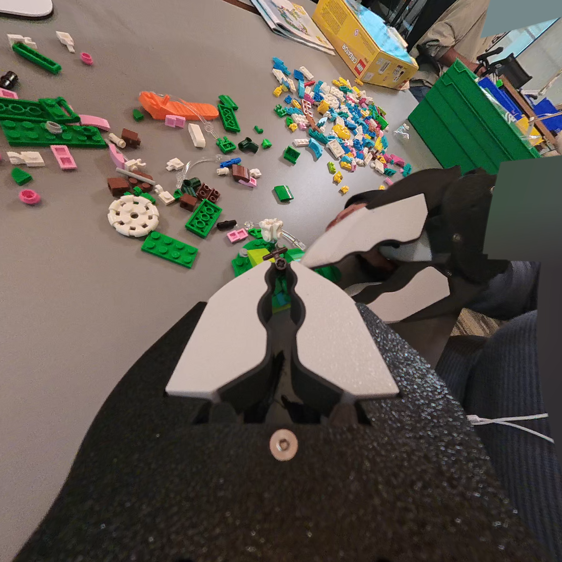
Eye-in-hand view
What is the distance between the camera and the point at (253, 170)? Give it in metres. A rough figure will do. 0.23 m.
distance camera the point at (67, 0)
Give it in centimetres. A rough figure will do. 21 cm.
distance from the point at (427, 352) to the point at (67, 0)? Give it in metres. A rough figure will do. 0.48 m.
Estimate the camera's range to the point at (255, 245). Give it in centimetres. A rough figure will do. 18 cm.
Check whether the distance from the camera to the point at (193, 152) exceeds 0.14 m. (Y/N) Y.
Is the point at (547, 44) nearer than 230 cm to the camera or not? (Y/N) N.
